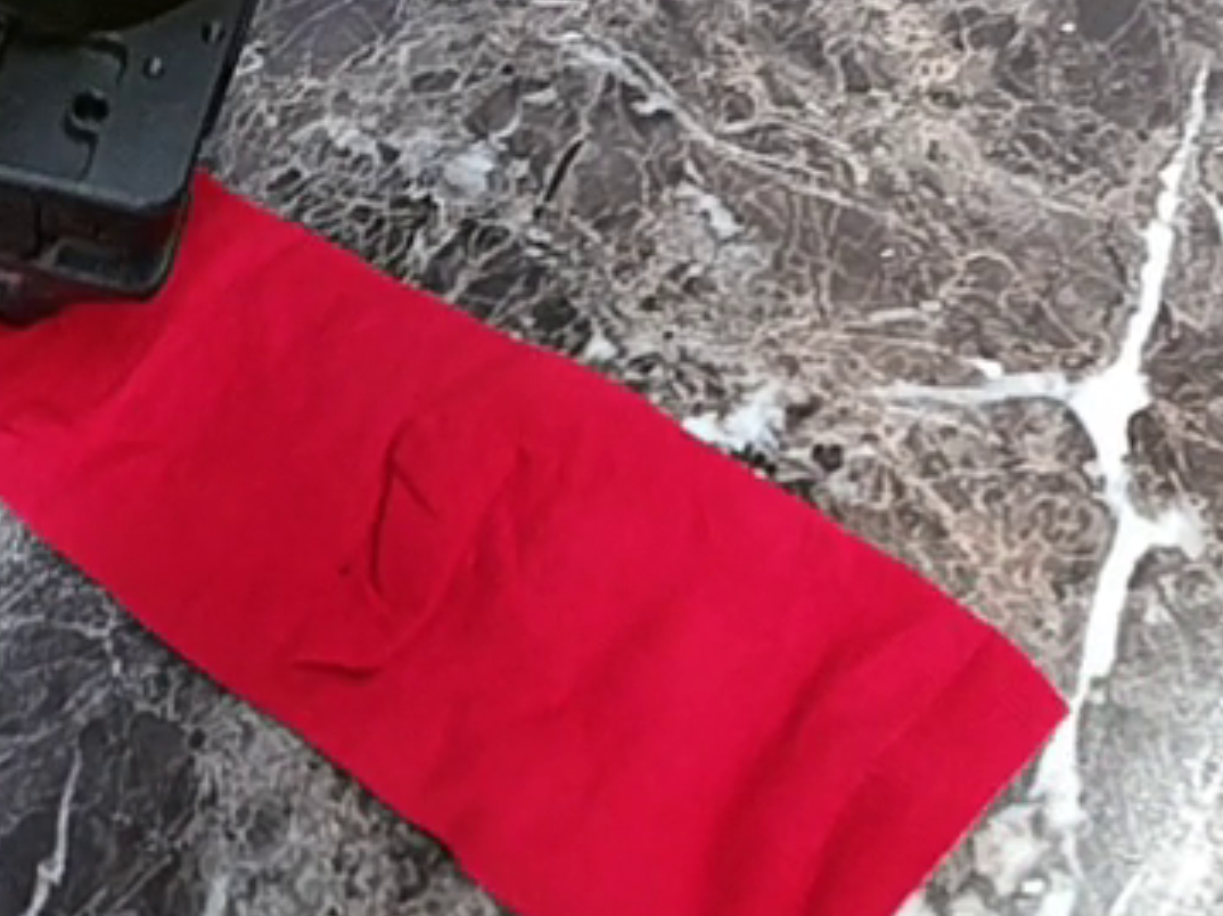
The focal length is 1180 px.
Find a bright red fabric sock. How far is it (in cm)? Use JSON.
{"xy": [684, 719], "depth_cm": 18.1}
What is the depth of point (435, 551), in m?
0.191
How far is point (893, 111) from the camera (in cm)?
22.3
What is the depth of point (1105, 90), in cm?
22.4
